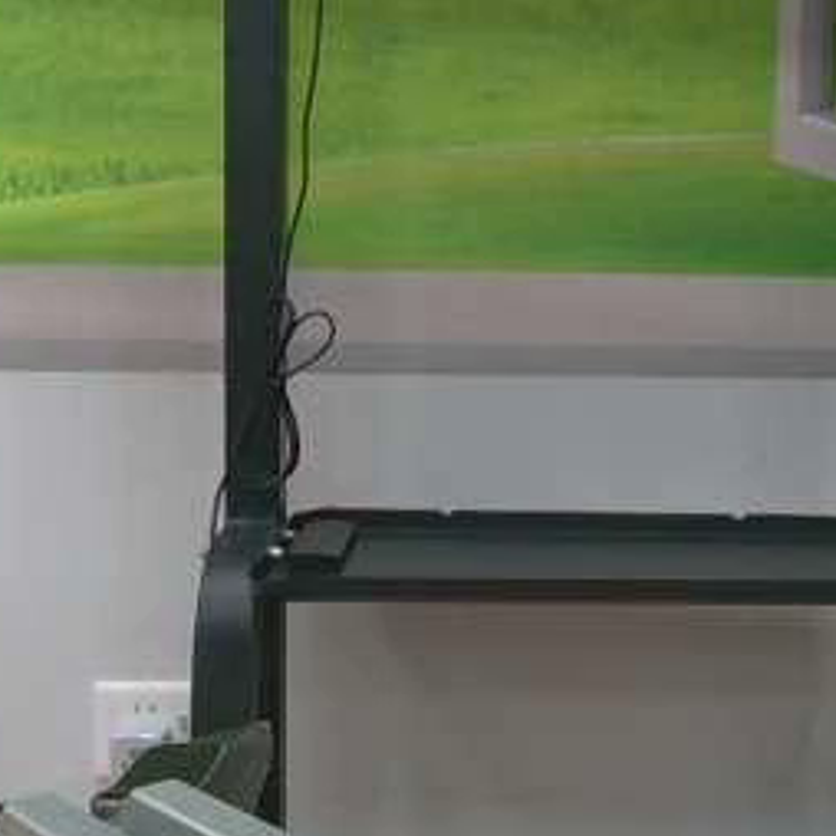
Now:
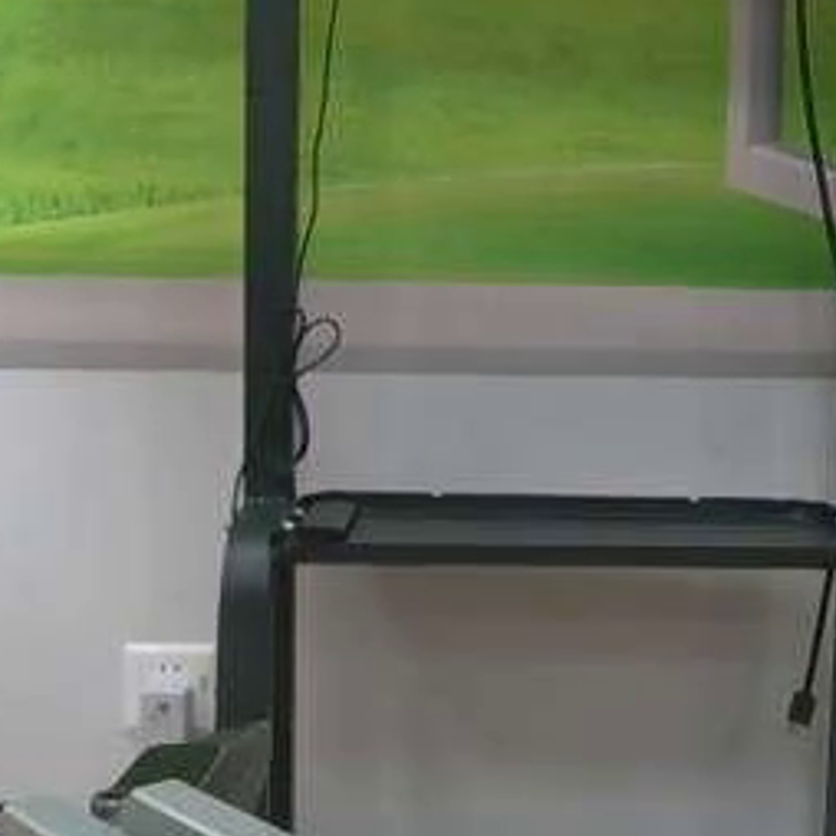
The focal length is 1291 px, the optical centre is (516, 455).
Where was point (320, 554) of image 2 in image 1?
[313, 588]
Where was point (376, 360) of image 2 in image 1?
[377, 359]
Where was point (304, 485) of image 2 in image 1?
[294, 503]
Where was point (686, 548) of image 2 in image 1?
[742, 580]
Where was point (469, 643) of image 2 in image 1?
[483, 679]
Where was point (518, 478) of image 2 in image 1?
[538, 493]
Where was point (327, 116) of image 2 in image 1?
[320, 82]
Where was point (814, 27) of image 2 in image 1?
out of view
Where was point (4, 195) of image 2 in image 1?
out of view
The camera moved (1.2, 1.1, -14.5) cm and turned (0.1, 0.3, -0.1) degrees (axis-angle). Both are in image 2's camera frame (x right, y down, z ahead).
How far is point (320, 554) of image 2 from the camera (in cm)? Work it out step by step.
Same point in image 1: (313, 588)
Lens distortion: small
With the camera's turn undone = (313, 588) rotated by (-0.1, -0.3, 0.1) degrees = (306, 590)
Shift in y = 590 − 554 = 36 px
Pixels from centre = 590 − 455 = 135 px
Depth = (focal length × move down − pixels from centre × move ahead) ÷ shift = (1291 × 1.1 − 135 × (-14.5)) ÷ 36 = (1420.1 − (-1957.5)) ÷ 36 = 3377.6 ÷ 36 = 93.8 cm
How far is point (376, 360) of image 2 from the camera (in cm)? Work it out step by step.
Same point in image 1: (377, 359)
Lens distortion: small
With the camera's turn undone = (377, 359) rotated by (-0.1, -0.3, 0.1) degrees = (370, 361)
Shift in x = 370 − 376 = -6 px, too small to triangulate
Estimated depth ≈ 120.3 cm
